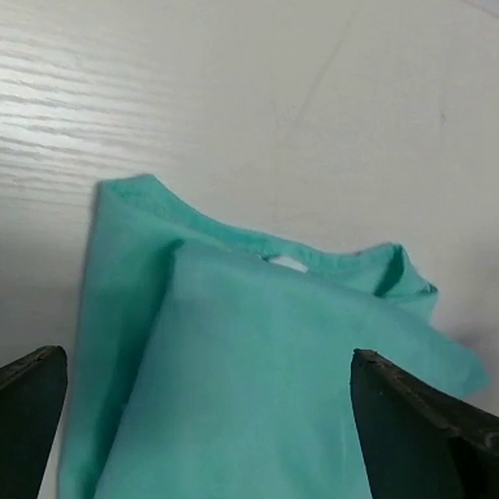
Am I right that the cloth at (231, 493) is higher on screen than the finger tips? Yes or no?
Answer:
No
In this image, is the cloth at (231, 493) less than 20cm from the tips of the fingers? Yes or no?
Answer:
Yes
